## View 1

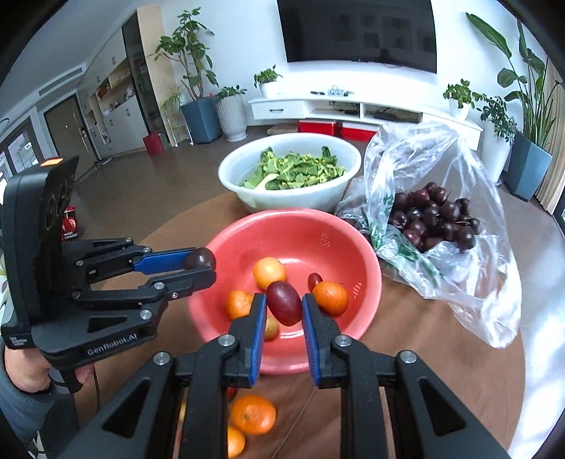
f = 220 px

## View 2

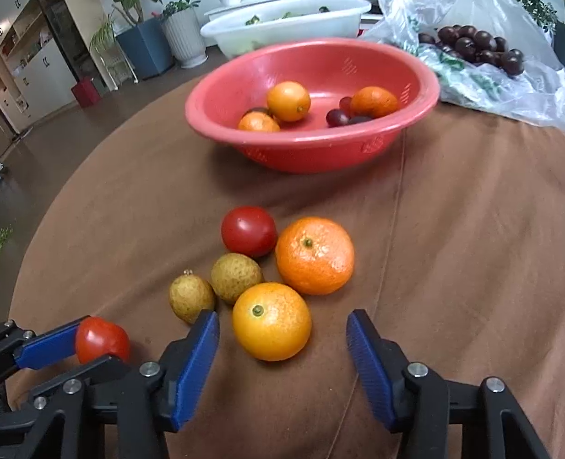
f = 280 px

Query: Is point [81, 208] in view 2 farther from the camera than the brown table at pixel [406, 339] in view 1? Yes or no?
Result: Yes.
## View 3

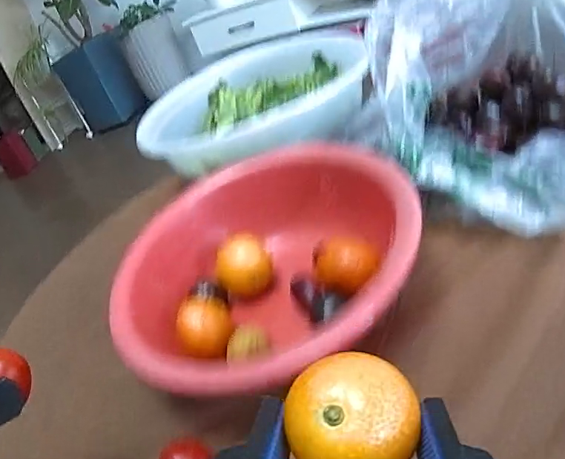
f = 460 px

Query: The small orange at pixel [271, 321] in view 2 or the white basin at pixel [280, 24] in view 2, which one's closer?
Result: small orange
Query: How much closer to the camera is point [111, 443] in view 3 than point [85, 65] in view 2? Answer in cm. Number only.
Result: 178.4
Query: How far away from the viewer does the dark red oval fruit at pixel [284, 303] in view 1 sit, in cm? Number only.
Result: 12.0
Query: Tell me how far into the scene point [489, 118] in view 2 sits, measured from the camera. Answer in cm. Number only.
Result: 21.4
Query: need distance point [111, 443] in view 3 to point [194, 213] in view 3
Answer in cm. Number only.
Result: 17.2
